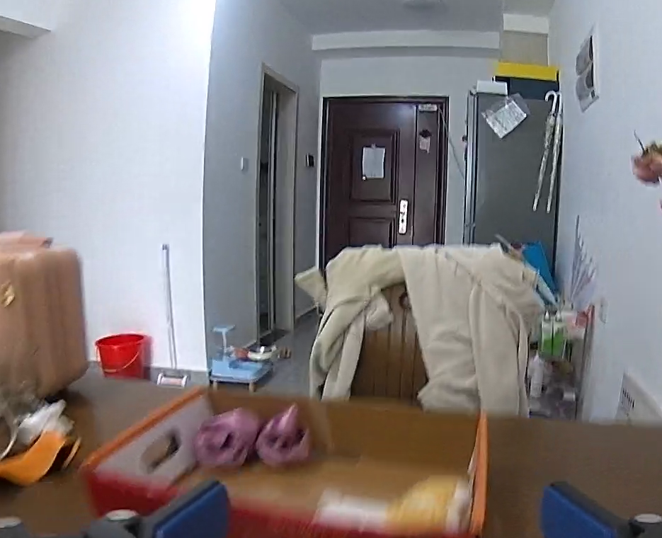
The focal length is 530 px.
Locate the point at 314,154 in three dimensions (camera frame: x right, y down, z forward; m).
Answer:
(-0.170, -1.066, 4.827)

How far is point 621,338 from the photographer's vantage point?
1.452 meters

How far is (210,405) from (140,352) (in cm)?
260.2

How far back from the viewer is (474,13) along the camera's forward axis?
3.716 metres

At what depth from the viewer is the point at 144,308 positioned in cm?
306.3

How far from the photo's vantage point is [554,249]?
2877 mm

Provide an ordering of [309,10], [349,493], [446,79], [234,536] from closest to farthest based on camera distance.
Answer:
1. [234,536]
2. [349,493]
3. [309,10]
4. [446,79]

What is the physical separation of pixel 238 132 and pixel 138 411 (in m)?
2.856

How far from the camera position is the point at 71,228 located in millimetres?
3146

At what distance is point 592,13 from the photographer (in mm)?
1889

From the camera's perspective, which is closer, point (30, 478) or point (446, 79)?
point (30, 478)

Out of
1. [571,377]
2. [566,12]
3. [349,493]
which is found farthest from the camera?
[566,12]

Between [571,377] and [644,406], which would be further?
[571,377]

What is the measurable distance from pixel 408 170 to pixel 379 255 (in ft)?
11.956

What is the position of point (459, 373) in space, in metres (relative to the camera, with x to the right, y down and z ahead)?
(0.284, 0.229, 1.129)

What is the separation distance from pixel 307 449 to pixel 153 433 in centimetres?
16.4

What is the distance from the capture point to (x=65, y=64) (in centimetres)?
306.3

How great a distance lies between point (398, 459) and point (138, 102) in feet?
9.765

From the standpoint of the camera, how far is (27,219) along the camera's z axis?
3.240 m

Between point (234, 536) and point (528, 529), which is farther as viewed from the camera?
point (528, 529)

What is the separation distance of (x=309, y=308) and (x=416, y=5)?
286.9cm

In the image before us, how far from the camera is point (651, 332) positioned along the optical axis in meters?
1.200

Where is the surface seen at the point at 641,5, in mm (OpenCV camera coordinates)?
(879, -844, 1236)
